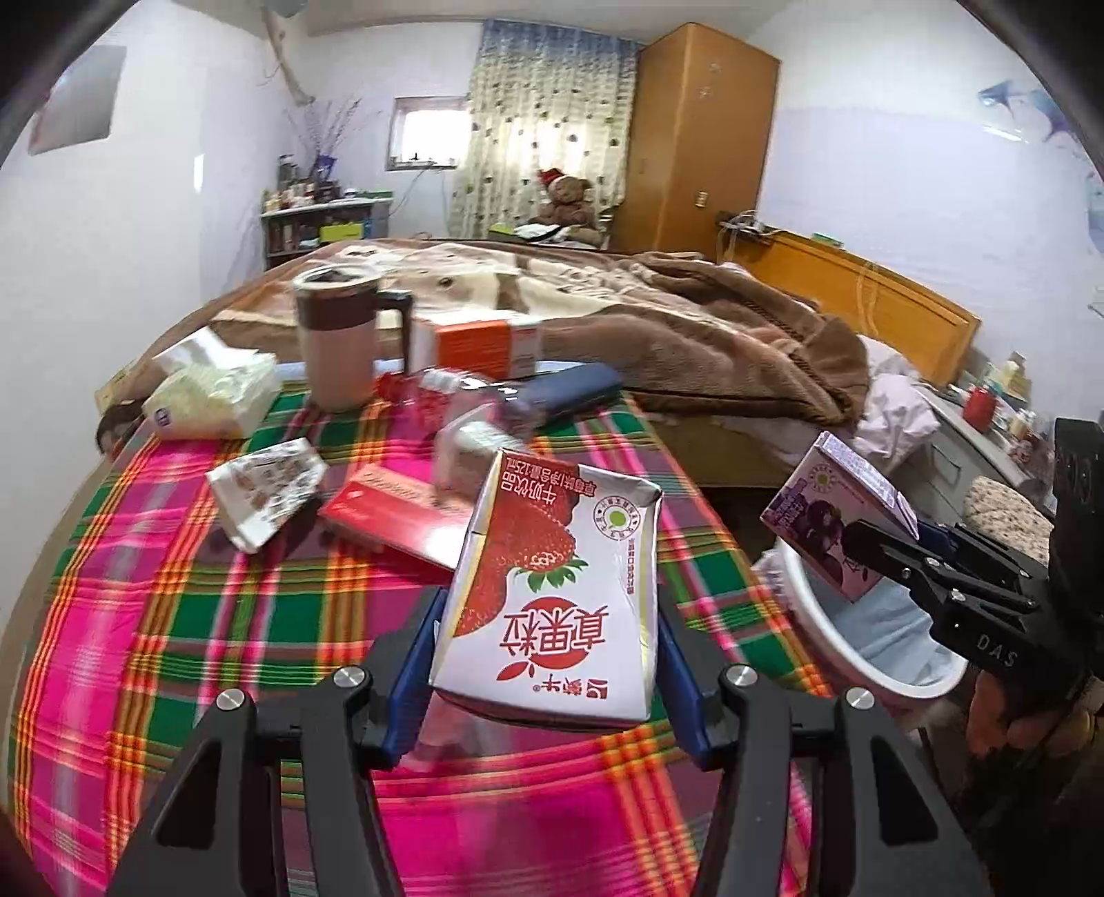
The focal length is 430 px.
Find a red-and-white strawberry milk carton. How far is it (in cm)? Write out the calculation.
Pixel: (553, 587)
Endpoints: (454, 575), (657, 609)
Size in pixels = √((657 - 454)² + (609 - 575)²) = 206 px
True size ≈ 4.9 cm
Distance = focal length · true size / size in pixels = 430 · 4.9 / 206 = 10.2 cm
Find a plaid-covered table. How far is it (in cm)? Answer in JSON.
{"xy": [208, 622], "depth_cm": 18.7}
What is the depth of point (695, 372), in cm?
70.9
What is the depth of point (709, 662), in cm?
8.1
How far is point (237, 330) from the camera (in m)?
0.606
